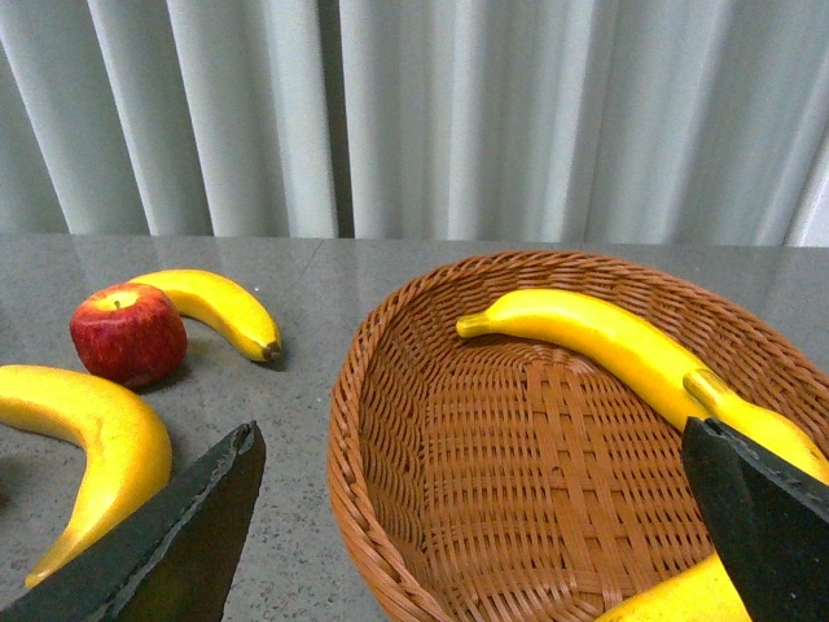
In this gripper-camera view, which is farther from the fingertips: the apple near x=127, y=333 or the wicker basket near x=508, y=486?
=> the apple
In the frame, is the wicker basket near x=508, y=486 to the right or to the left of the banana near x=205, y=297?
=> right
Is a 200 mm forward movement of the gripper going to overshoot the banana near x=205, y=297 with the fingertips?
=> no
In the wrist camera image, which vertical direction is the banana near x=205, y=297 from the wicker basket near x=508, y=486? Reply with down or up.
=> up
